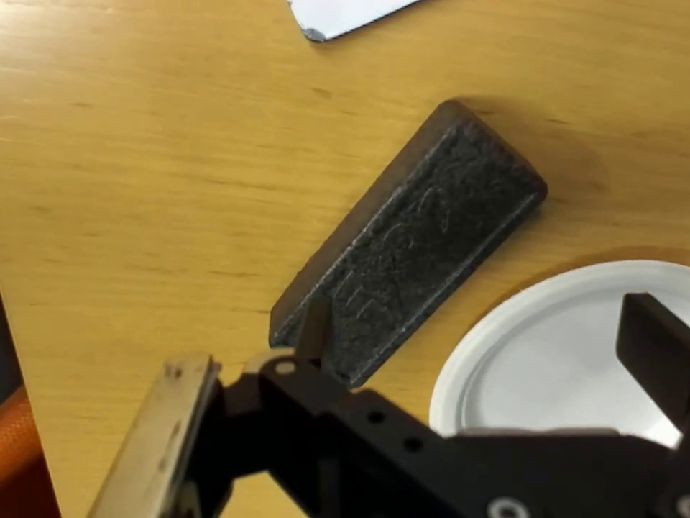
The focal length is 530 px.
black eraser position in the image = (x=421, y=237)
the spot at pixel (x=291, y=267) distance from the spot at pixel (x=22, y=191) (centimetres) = 11
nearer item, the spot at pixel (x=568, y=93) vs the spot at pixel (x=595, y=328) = spot at pixel (x=568, y=93)
